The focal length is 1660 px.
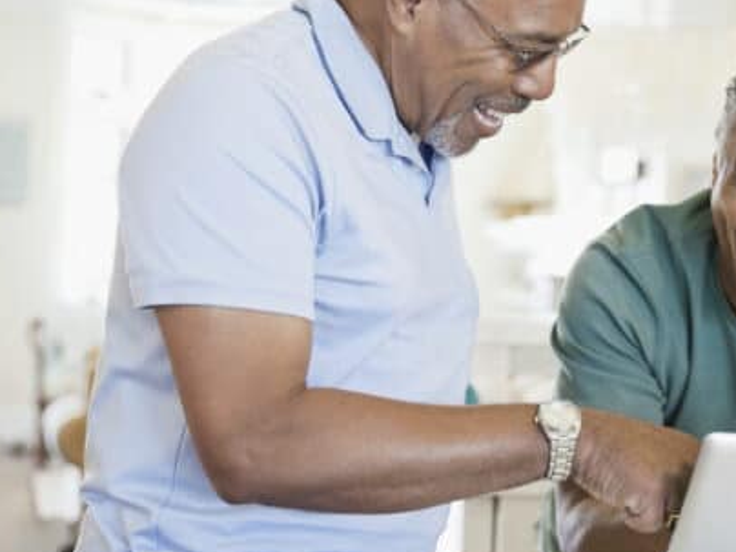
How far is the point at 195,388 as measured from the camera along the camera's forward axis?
1194mm

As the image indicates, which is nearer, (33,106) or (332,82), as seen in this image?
(332,82)

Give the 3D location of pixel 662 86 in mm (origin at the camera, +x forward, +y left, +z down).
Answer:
(5753, -1025, -660)

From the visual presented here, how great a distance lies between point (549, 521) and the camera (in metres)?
2.04

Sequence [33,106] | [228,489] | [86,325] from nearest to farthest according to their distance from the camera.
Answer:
[228,489]
[86,325]
[33,106]

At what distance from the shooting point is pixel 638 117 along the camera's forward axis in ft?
19.2

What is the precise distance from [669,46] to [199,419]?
478 centimetres

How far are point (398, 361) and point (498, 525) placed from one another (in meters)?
1.72

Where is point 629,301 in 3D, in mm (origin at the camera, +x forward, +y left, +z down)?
(1881, -297, 29)

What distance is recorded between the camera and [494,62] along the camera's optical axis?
134 cm

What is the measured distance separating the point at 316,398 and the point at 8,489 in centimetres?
731

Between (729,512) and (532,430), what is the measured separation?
16 cm

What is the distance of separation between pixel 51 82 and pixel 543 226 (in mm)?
3691

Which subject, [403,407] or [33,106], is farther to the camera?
[33,106]

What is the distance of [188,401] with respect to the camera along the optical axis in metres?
1.20

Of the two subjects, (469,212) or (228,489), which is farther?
(469,212)

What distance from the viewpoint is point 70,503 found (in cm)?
757

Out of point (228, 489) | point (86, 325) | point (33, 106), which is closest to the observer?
point (228, 489)

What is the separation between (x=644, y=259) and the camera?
1.90m

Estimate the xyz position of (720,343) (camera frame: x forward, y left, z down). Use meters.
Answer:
(1.91, -0.41, 0.08)

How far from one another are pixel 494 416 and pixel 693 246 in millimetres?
731

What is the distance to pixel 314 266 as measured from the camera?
1.26 meters

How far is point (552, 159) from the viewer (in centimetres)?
1036
